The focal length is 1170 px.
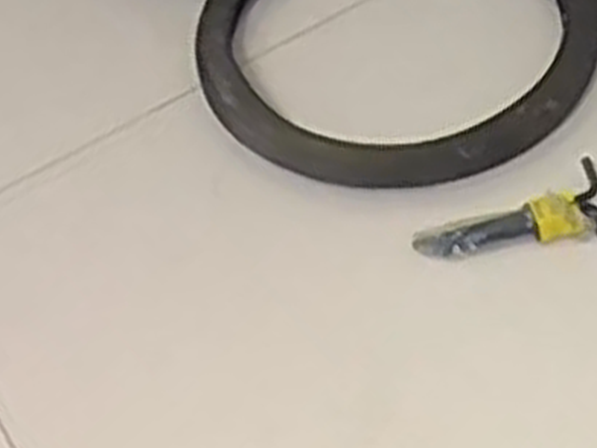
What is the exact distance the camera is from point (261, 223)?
1.271 m

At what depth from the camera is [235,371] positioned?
1314 millimetres

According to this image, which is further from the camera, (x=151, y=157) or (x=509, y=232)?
(x=151, y=157)

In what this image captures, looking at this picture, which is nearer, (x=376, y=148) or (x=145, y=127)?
(x=376, y=148)

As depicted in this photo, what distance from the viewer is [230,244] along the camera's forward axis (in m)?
1.284

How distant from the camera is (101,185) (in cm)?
135.1

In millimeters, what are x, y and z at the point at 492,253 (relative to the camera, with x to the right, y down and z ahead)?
(204, 32, 1224)

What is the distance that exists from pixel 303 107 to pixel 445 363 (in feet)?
1.117

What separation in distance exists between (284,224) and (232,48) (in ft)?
0.915

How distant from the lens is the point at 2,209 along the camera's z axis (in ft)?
4.550

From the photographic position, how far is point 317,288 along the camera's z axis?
49.61 inches

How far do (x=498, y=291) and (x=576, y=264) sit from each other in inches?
3.44

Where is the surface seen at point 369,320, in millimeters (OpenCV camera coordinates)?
(76, 104, 1270)

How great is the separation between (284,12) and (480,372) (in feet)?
1.614

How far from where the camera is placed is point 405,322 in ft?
4.146

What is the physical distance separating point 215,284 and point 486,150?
1.076 ft

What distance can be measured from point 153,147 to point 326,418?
1.181 feet

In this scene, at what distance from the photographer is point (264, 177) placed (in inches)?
50.01

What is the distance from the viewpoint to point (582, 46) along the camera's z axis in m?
1.346

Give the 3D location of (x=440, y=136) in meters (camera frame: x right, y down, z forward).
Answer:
(0.152, -0.093, 1.245)

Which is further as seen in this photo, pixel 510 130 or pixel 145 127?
pixel 145 127
